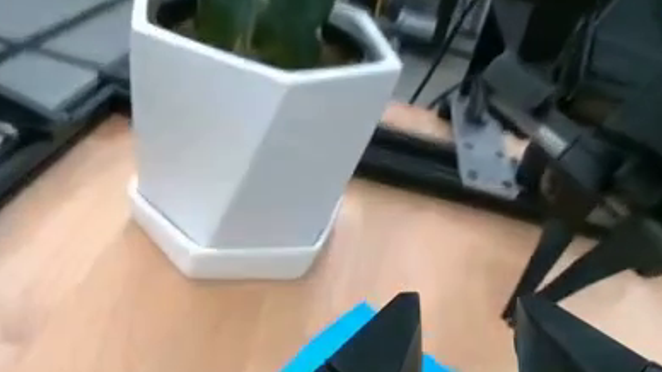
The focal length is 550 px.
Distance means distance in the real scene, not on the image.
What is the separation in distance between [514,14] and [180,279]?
0.840 metres

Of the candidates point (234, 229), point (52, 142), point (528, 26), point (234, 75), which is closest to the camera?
point (234, 75)

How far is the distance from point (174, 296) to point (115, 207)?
0.087 meters

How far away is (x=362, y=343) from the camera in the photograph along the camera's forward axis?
0.079 meters

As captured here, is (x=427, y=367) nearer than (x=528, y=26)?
Yes

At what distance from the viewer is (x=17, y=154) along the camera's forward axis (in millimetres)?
375

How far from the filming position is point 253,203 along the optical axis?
1.011 ft

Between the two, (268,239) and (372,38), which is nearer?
(372,38)

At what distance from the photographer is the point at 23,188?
0.366 metres

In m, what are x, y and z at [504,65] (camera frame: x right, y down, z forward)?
(0.089, -0.062, 0.276)

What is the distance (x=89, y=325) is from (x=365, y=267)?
0.162 metres

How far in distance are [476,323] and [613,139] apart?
0.153 m

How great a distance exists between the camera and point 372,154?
47.7cm

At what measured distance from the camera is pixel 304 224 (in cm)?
33.0

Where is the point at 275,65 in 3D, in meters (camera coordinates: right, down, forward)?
(-0.027, -0.062, 0.295)

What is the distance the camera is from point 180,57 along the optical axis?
277 mm

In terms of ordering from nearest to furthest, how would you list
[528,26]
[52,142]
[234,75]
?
[234,75] → [52,142] → [528,26]

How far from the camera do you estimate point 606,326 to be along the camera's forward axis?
1.178 feet

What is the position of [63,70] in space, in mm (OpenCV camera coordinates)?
(-1105, -479, 2518)

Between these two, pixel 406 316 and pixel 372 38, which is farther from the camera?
pixel 372 38

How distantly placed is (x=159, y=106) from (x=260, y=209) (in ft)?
0.241

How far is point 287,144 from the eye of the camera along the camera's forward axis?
0.286 metres

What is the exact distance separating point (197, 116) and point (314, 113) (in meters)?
0.062
